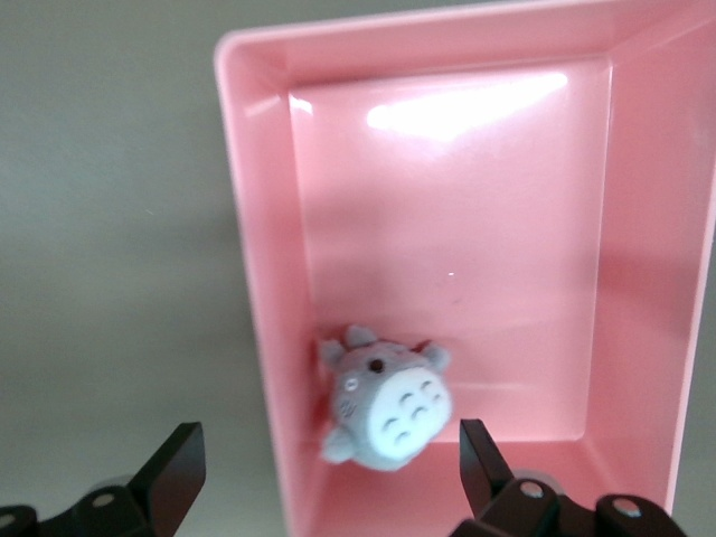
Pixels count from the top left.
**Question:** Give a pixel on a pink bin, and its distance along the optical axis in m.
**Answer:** (252,280), 0.242m

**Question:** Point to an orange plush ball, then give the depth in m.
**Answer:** I can't tell, because I don't see any orange plush ball.

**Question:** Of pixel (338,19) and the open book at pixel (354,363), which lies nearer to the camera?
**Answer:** I don't see an open book.

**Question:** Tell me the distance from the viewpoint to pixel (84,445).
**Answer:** 0.410m.

